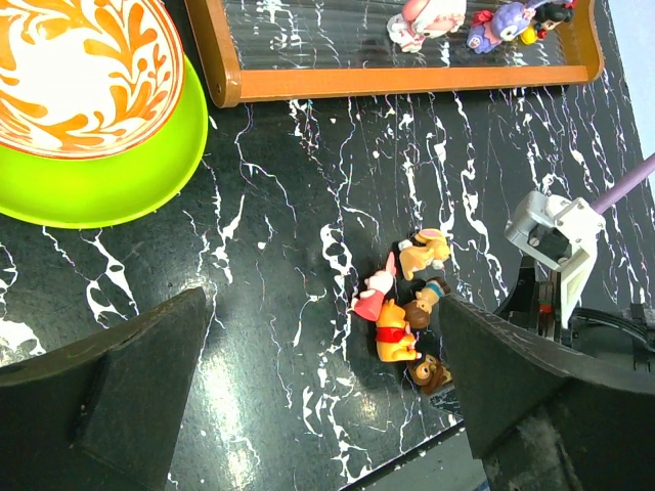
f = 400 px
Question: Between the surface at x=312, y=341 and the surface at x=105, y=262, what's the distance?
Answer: ~15.3 cm

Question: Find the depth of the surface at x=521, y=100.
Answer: ~46.8 cm

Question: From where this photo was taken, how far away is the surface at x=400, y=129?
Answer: ~37.2 cm

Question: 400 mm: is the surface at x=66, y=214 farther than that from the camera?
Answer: no

